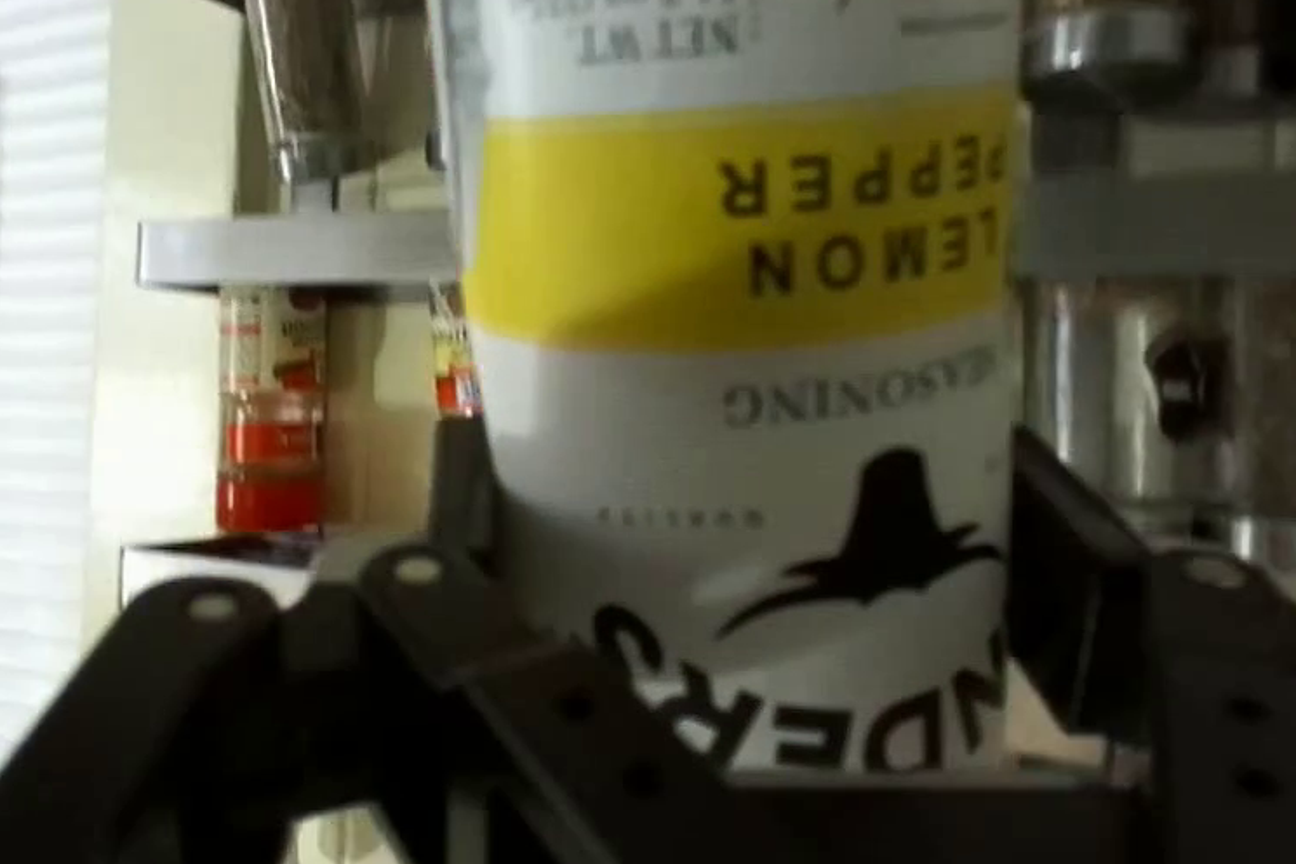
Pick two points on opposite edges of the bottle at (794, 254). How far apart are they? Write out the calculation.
True size ≈ 5.8 cm
Edges: (459, 248), (1005, 259)
Size in the image = √((1005 - 459)² + (259 - 248)²) = 546 px
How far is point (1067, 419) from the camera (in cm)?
35.6
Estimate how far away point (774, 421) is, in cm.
12.5
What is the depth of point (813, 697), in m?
0.13
